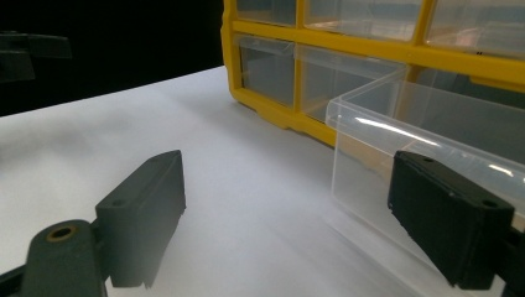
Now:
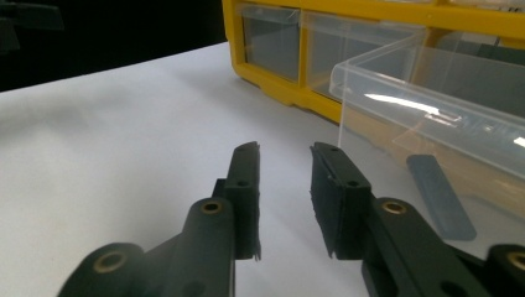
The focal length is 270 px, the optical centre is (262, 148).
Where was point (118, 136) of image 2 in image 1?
[122, 160]
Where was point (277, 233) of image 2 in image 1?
[279, 251]
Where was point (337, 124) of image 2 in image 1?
[331, 147]
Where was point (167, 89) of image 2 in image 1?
[167, 113]
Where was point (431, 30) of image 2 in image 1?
[411, 66]
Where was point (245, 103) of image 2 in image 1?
[243, 126]
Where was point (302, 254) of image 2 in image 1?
[303, 271]
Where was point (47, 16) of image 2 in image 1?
[56, 47]
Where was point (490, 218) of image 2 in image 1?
hidden
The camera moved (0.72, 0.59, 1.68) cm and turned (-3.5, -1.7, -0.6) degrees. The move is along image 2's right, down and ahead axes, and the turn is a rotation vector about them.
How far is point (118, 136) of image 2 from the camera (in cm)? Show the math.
Match in image 1: (122, 160)
Lens distortion: small
Without the rotation = (122, 160) rotated by (3.5, 1.7, 0.6) degrees = (132, 142)
Shift in x = 132 - 118 = 14 px
Pixels from centre = 132 - 262 = -130 px
Depth = (focal length * move right - pixels from centre * move ahead) / shift = (270 * 0.72 - (-130) * 1.68) / 14 = (194.4 - (-218.4)) / 14 = 412.8 / 14 = 29.5 cm
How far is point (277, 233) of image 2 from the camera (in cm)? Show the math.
Match in image 1: (279, 251)
Lens distortion: small
Without the rotation = (279, 251) rotated by (3.5, 1.7, 0.6) degrees = (286, 233)
Shift in x = 286 - 277 = 9 px, too small to triangulate
Depth by eye: about 17.8 cm
